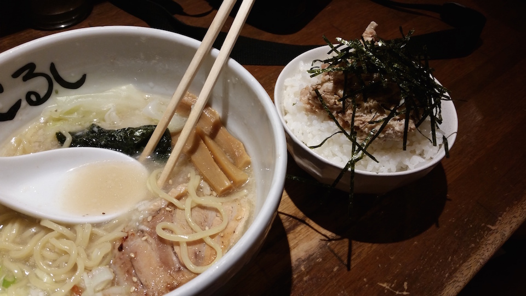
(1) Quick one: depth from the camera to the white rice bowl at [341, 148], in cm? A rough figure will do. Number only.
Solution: 27
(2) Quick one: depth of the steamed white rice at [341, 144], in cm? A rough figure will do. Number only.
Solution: 27
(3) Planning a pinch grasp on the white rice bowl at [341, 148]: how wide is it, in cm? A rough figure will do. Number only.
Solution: 11
